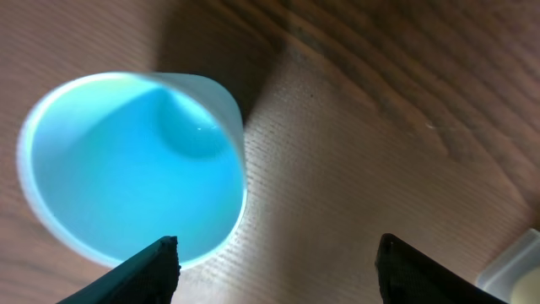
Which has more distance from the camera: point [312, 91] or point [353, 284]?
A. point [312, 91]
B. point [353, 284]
B. point [353, 284]
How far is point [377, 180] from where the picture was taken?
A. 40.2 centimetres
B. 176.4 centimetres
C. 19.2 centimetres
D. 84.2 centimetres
C. 19.2 centimetres
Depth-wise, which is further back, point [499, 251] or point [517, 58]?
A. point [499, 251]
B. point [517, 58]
A. point [499, 251]
